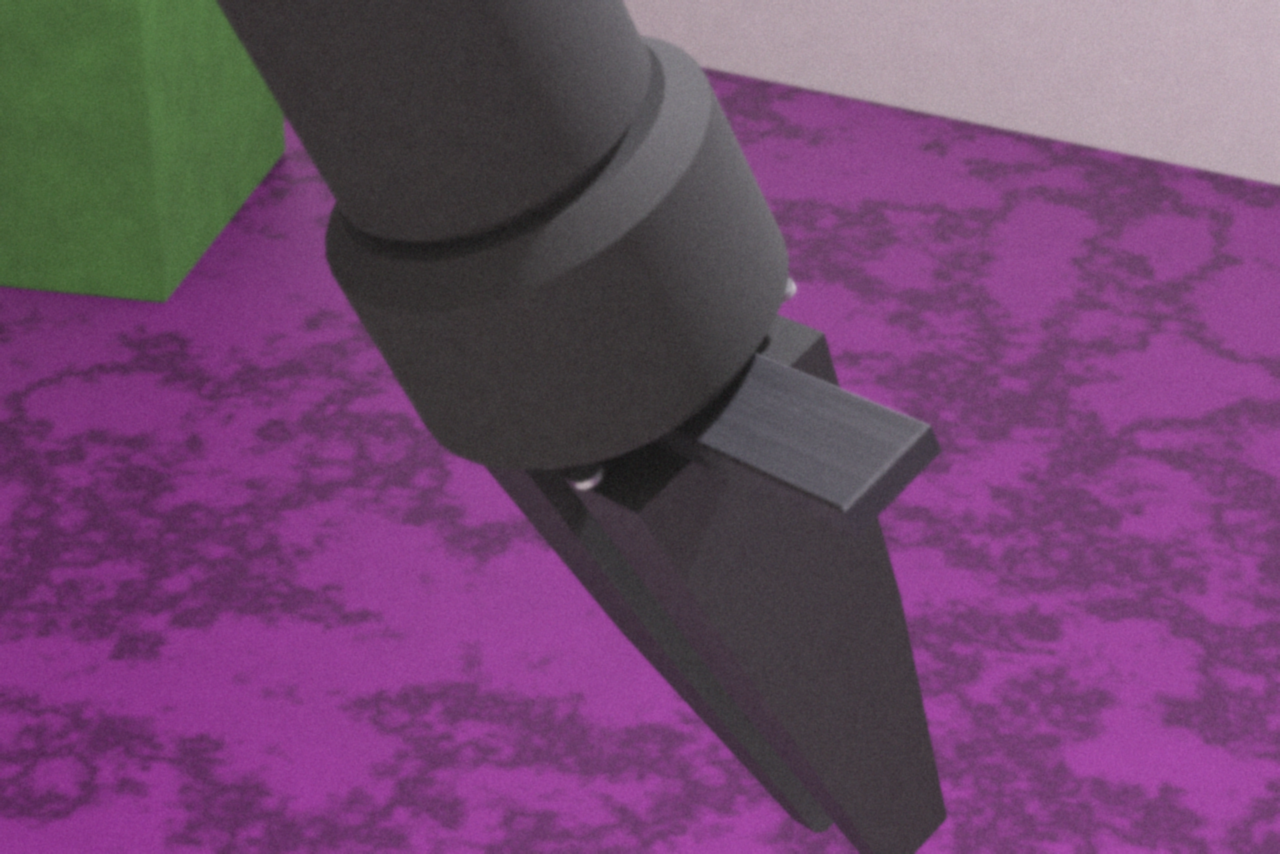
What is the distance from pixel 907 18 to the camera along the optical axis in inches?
140.07

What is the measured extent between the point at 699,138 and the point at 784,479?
0.160 feet

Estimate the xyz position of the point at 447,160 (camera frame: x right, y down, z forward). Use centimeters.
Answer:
(-2.6, -3.6, 36.6)

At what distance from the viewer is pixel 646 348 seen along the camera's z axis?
38.3 cm

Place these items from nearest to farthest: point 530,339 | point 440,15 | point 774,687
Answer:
point 440,15 → point 530,339 → point 774,687

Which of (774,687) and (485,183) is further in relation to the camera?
(774,687)

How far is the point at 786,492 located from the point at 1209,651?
2.19 m

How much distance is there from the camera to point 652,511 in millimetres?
399

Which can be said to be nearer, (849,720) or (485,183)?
(485,183)

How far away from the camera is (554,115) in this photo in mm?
367

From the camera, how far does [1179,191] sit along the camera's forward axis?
339.2 cm

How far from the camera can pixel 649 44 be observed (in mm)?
397

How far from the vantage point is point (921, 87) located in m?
3.59

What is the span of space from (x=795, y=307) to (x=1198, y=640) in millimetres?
753

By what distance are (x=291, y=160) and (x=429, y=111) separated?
3.14 metres

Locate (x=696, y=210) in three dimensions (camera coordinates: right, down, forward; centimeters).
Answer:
(0.8, -3.0, 38.1)

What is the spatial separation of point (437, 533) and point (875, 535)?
7.414 ft

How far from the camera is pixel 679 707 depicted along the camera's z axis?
2428 millimetres

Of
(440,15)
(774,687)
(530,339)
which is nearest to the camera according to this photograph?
(440,15)

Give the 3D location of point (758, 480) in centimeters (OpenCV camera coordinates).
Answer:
(1.7, 0.8, 38.6)

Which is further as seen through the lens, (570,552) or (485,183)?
(570,552)

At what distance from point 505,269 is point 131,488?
7.975 feet

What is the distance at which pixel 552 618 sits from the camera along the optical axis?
2.55 meters
